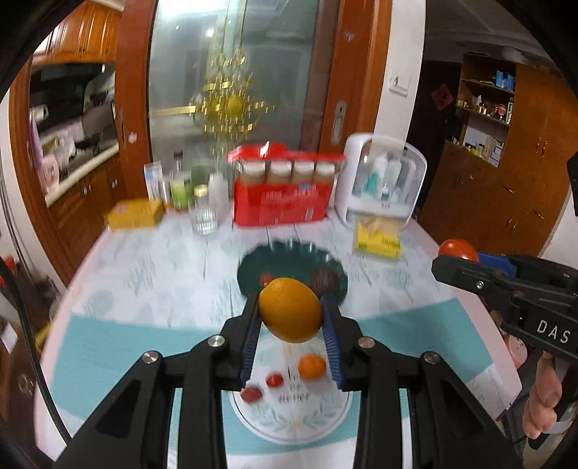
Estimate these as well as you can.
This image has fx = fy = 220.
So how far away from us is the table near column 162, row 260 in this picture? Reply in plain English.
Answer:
The distance between the camera and the table near column 162, row 260 comes out to 49.2 centimeters.
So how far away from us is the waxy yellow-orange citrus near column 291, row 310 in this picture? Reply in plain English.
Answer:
The distance between the camera and the waxy yellow-orange citrus near column 291, row 310 comes out to 10.4 centimeters.
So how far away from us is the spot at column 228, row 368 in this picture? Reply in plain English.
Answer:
The distance between the camera and the spot at column 228, row 368 comes out to 6.9 centimeters.
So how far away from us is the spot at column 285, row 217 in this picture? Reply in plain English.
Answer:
The distance between the camera and the spot at column 285, row 217 comes out to 64.1 centimeters.
